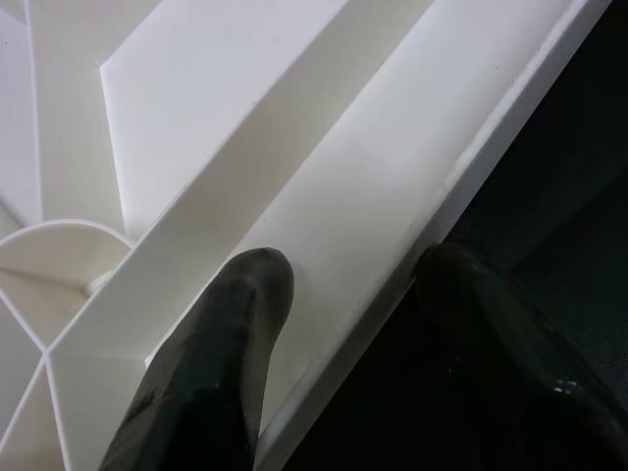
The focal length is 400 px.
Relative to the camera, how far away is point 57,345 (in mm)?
100

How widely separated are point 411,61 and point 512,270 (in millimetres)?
83

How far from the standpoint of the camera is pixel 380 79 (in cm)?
14.2

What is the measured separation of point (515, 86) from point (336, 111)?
0.201 feet

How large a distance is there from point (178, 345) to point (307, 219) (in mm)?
76

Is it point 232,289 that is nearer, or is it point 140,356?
point 232,289

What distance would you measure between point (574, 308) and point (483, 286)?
0.04 meters

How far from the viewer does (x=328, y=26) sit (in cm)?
12.3

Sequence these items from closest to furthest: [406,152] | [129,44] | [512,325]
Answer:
1. [512,325]
2. [406,152]
3. [129,44]

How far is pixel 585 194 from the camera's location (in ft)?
0.32

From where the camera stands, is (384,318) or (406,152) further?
(406,152)

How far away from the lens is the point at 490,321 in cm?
6.8

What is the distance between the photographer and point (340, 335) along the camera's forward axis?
84 mm

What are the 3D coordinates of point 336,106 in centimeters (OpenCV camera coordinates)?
(0.6, -4.4, 13.8)

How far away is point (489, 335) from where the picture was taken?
0.07 m

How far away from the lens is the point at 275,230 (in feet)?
0.43

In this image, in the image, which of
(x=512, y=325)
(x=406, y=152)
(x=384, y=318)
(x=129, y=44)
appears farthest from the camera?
(x=129, y=44)

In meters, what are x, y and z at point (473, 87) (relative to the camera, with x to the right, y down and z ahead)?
(0.049, -0.046, 0.126)

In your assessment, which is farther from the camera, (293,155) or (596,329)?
(293,155)

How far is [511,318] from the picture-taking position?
0.217ft

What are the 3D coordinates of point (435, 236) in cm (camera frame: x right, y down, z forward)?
(2.7, 0.1, 9.4)

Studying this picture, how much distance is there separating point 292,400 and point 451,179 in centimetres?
6.0

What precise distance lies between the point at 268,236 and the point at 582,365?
0.301ft
